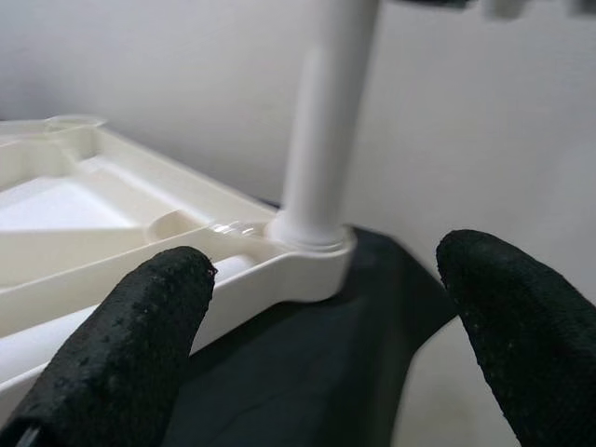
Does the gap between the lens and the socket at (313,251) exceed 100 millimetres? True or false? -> True.
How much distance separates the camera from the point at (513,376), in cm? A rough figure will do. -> ~7 centimetres.
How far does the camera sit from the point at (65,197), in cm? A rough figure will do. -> ~32 centimetres.
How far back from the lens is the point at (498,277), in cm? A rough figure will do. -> ~8 centimetres.
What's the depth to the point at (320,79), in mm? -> ~195 millimetres.
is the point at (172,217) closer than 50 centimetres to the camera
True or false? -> True.
